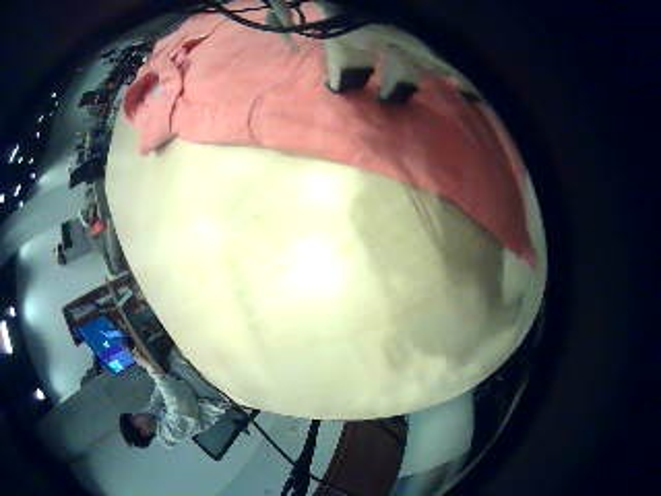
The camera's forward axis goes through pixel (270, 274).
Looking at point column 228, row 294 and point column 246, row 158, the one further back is point column 228, row 294.
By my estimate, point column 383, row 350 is 8.1 cm from the camera.
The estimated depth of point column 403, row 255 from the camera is 6.0 cm.
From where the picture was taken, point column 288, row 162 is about 6.9 cm away.
